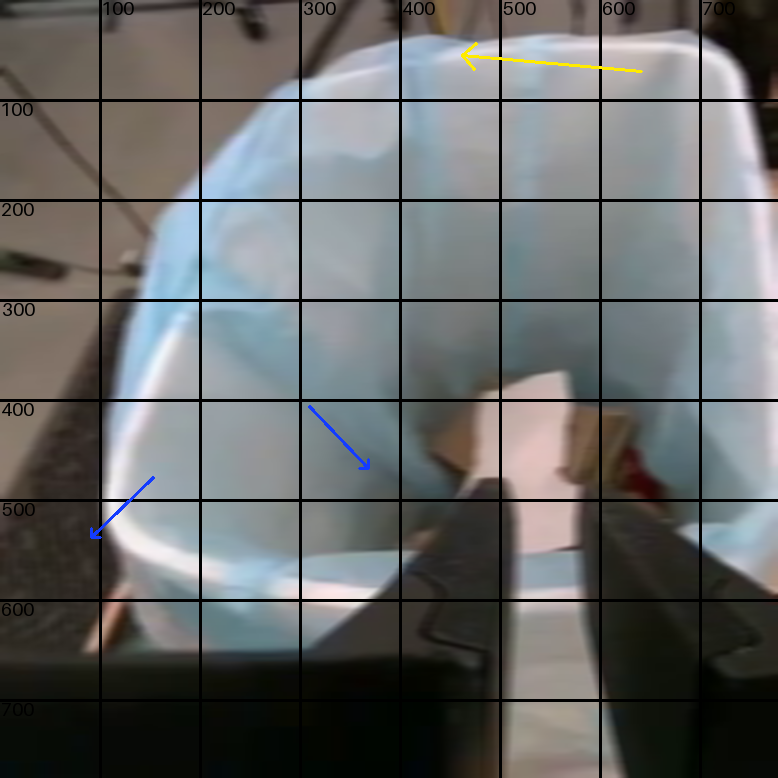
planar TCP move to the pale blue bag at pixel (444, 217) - Left by 3.2 centimeters and up by 2.5 centimeters.
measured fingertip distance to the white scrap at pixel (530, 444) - 24.8 centimeters.
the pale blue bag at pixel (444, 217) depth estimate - 30.7 centimeters.
